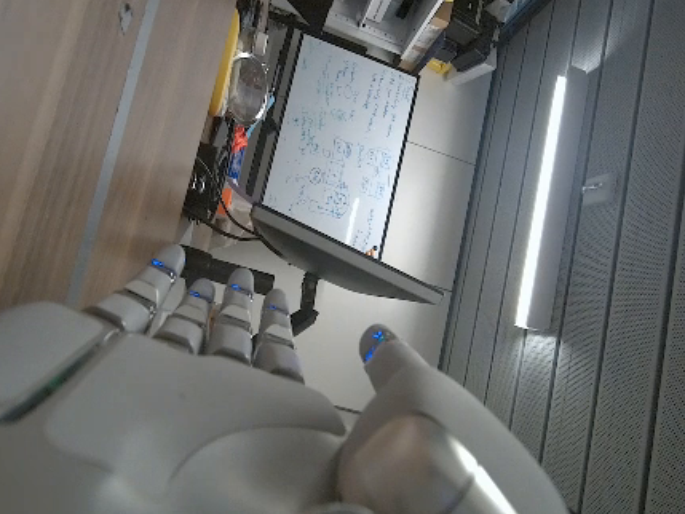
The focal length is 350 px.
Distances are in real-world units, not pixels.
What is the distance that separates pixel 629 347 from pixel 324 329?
4.853ft

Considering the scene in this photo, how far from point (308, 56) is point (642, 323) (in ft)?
6.61

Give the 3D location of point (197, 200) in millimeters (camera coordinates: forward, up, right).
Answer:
(668, 103, -288)

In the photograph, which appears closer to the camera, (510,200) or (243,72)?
(243,72)

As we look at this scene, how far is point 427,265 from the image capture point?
252.1cm

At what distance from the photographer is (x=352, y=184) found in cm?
217.6

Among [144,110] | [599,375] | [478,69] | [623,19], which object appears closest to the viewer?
[144,110]

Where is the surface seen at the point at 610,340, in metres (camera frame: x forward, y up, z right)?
(1.544, -0.311, 1.047)

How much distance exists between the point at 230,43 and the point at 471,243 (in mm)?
2226

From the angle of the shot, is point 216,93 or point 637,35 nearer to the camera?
point 216,93

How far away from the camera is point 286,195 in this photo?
6.719 ft

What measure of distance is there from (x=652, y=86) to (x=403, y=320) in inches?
62.67

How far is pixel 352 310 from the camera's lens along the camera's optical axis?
239.7 cm

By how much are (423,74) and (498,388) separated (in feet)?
6.48

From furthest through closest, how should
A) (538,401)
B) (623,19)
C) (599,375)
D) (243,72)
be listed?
(623,19)
(538,401)
(599,375)
(243,72)

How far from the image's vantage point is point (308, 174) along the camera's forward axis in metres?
2.10

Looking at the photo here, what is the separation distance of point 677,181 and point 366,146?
1367 millimetres

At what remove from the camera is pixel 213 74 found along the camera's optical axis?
47.9 cm

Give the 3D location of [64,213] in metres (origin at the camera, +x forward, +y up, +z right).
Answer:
(0.191, 0.024, -0.165)

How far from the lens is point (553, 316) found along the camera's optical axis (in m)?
1.81

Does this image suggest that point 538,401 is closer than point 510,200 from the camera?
Yes

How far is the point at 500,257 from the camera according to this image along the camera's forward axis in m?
2.25

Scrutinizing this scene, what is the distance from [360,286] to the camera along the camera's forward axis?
0.72 metres
